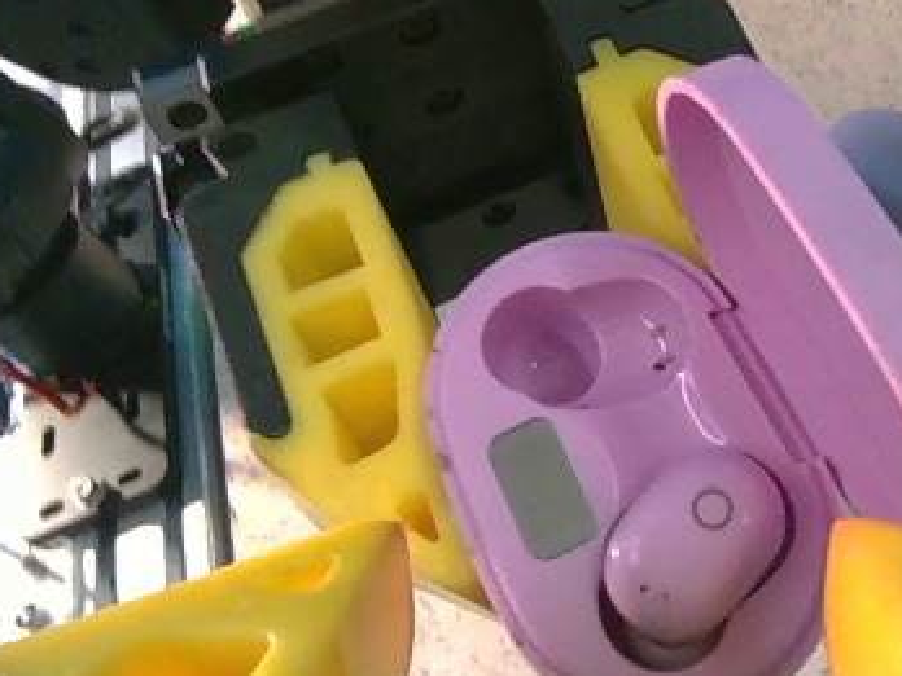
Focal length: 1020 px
How close are the fingertips to the pinkish case near x=594, y=361, distance-wise?
A) 0.037 m B) 0.022 m
Answer: A
